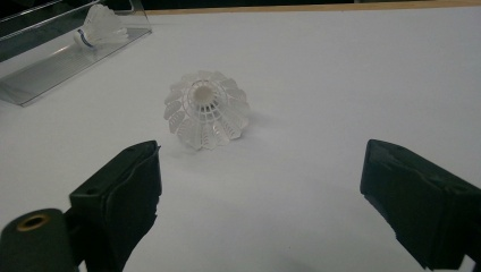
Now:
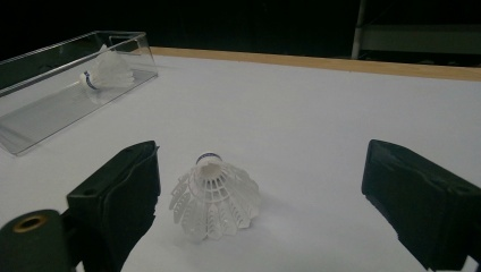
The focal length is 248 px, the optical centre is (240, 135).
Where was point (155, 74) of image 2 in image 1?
[149, 30]
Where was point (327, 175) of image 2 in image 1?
[315, 94]
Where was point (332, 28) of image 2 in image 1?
out of view
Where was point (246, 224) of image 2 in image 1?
[238, 135]
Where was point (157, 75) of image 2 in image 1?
[150, 31]
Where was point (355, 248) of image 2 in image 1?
[339, 146]
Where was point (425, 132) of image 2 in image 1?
[414, 53]
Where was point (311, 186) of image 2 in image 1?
[300, 104]
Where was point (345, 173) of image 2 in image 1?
[333, 92]
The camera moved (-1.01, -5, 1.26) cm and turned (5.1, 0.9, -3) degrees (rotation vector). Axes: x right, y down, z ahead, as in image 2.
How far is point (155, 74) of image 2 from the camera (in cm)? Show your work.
Match in image 1: (149, 30)
Lens distortion: small
Corrected for the turn = (149, 30) rotated by (-5.1, -0.9, 3) degrees = (153, 50)
Parallax in y = 50 − 74 = -24 px
Pixels from centre = 50 − 135 = -85 px
Depth = (focal length × move down − pixels from centre × move ahead) ÷ parallax = (248 × (-5) − (-85) × 1.26) ÷ (-24) = (-1240 − (-107.1)) ÷ (-24) = -1132.9 ÷ (-24) = 47.2 cm
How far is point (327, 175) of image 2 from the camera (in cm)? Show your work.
Match in image 1: (315, 94)
Lens distortion: small
Corrected for the turn = (315, 94) rotated by (-5.1, -0.9, 3) degrees = (311, 120)
Parallax in y = 120 − 175 = -55 px
Pixels from centre = 120 − 135 = -15 px
Depth = (focal length × move down − pixels from centre × move ahead) ÷ parallax = (248 × (-5) − (-15) × 1.26) ÷ (-55) = (-1240 − (-18.9)) ÷ (-55) = -1221.1 ÷ (-55) = 22.2 cm
